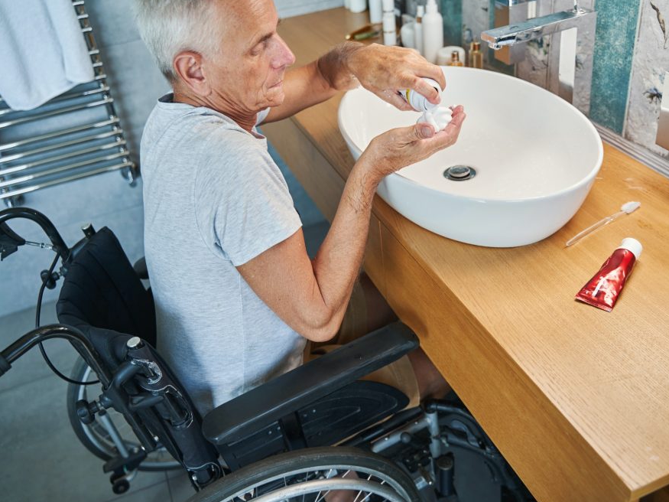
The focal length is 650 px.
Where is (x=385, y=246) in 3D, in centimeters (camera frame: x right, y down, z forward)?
(10, -1, 133)

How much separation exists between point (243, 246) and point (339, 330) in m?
0.56

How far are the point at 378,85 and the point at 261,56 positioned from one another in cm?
37

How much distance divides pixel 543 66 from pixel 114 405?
1178mm

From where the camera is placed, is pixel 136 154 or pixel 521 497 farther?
pixel 136 154

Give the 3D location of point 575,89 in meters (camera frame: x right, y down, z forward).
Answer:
(0.53, -0.35, 1.43)

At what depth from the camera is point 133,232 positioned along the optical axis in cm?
269

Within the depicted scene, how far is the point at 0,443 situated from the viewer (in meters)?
2.11

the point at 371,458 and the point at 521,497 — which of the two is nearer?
the point at 371,458

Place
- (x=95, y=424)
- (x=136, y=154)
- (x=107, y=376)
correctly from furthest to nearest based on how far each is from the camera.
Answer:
(x=136, y=154) > (x=95, y=424) > (x=107, y=376)

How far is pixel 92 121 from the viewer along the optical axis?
244 centimetres

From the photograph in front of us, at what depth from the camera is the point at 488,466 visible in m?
1.62

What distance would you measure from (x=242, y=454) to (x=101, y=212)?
168cm

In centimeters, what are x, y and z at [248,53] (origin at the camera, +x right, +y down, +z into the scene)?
(-15, -33, 112)

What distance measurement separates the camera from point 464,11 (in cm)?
181

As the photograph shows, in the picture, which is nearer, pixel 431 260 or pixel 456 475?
pixel 431 260

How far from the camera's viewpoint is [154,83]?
2.46 m

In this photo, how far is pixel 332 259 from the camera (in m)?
1.15

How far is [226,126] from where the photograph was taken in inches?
43.8

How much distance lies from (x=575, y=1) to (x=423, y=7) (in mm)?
616

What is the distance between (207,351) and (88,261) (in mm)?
282

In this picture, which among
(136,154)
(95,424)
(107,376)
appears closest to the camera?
(107,376)

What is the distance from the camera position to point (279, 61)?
3.84ft
